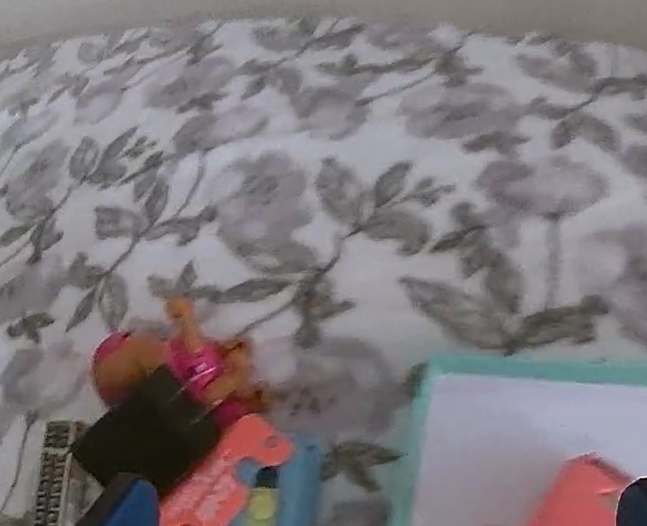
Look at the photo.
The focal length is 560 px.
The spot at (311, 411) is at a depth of 23.2 cm.
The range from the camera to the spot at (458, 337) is 23.6 cm.
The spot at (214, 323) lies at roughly 26.8 cm from the camera.
